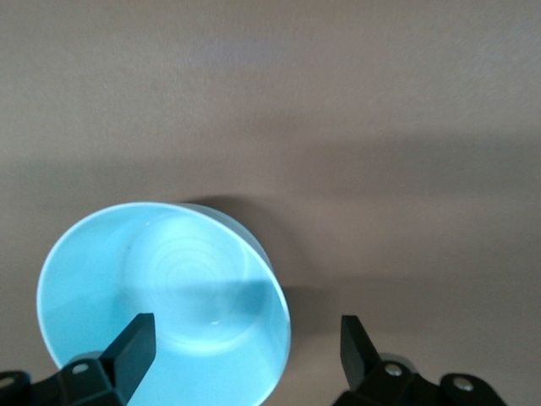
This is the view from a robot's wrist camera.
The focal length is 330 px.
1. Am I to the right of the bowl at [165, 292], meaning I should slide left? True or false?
True.
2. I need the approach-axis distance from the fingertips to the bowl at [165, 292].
Measured along the approach axis, the fingertips are short of the bowl at [165, 292] by 0.027 meters.
